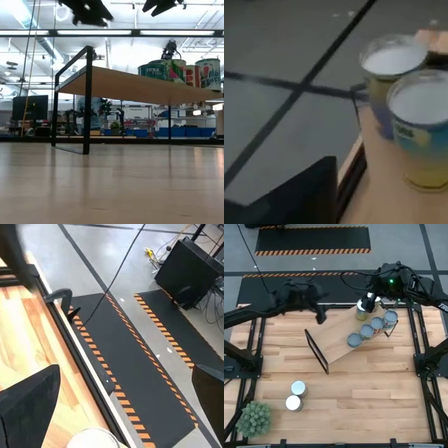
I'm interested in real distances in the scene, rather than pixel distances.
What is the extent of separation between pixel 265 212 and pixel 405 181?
0.923 ft

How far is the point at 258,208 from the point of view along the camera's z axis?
72 millimetres

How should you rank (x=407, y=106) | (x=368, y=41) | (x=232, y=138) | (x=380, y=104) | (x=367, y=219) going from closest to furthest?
(x=407, y=106), (x=380, y=104), (x=367, y=219), (x=232, y=138), (x=368, y=41)

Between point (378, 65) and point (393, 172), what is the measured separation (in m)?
0.11

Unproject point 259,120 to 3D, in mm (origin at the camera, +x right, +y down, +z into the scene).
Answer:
(-442, 54, 2097)

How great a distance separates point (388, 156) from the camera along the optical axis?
0.36 m

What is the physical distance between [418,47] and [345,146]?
1451mm

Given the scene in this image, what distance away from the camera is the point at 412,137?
26.7 cm

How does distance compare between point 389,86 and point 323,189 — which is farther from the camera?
point 389,86

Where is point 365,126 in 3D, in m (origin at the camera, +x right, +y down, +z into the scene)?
(0.037, 0.018, 0.404)

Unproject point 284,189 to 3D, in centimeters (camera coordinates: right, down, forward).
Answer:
(-1.2, 1.8, 8.2)

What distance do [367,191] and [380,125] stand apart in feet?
0.56

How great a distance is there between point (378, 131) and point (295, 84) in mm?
1918

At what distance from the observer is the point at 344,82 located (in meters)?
2.16

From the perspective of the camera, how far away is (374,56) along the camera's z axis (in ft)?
1.10

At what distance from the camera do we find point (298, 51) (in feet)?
8.43

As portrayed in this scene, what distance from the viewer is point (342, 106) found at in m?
2.00

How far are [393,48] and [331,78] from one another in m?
1.90

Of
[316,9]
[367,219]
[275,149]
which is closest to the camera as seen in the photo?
[367,219]

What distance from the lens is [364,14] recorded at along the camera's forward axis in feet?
9.04

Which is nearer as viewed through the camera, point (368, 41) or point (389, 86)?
point (389, 86)

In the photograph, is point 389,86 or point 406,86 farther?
point 389,86

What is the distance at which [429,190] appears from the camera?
0.31m
